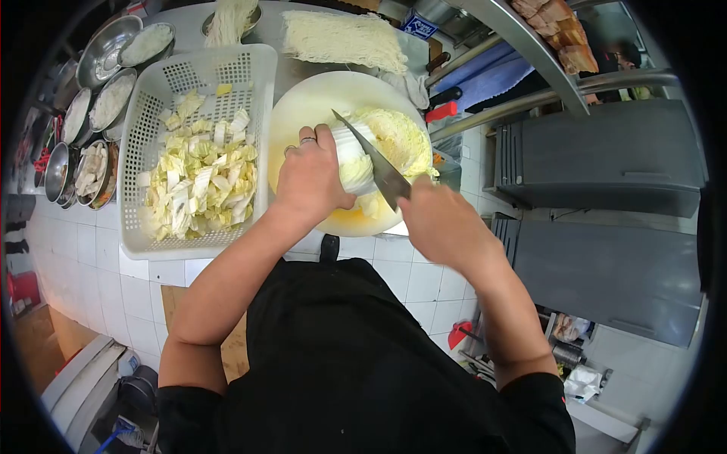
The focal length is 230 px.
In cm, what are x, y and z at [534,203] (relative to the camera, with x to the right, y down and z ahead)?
(146.3, -30.4, 152.6)

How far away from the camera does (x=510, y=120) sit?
52.37 inches

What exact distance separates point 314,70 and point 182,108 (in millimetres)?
353

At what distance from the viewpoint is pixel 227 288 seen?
0.227m

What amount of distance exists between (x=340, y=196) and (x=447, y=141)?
846 mm

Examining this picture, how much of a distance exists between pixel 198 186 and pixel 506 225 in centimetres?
164.6

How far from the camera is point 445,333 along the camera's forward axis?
5.494 feet

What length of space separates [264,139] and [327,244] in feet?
3.142

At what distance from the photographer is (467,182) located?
1.594 m

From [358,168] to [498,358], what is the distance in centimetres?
33.9

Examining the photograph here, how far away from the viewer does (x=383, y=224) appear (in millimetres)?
475

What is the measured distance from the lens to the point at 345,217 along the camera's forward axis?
45.1cm

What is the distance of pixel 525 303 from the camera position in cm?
21.3

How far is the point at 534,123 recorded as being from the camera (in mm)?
1132

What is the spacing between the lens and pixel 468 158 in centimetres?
159.4

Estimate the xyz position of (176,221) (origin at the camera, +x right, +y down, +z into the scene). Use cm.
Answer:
(-34.7, -3.5, 34.0)

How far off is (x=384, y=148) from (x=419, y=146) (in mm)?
69

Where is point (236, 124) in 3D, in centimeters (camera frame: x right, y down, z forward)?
(-27.6, -25.9, 42.2)
